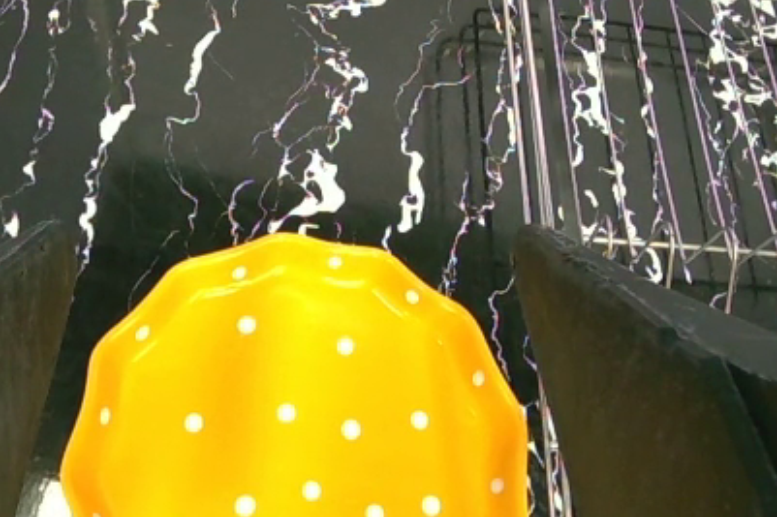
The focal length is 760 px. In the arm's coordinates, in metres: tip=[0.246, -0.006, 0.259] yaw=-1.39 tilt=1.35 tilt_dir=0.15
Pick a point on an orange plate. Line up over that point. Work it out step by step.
Orange plate: pixel (299, 432)
Spot straight below the gripper: (241, 411)
Error right in the picture ≈ 0.026 m
Error up in the picture ≈ -0.009 m
Picture right, in the arm's axes = (cos(yaw), sin(yaw)) = (cos(-1.39), sin(-1.39)) = (0.180, -0.984)
Picture up, in the arm's axes = (-sin(yaw), cos(yaw)) = (0.984, 0.180)
Move = error right · picture right + error up · picture up = 0.026 · (0.180, -0.984) + (-0.009) · (0.984, 0.180) = (-0.004, -0.027) m
Goal = tip + move = (0.246, -0.006) + (-0.004, -0.027) = (0.242, -0.033) m
Distance to move = √((-0.004)² + (-0.027)²) = 0.027 m
Lined up already (within 0.02 m)? 0.027 ≥ 0.02, so no
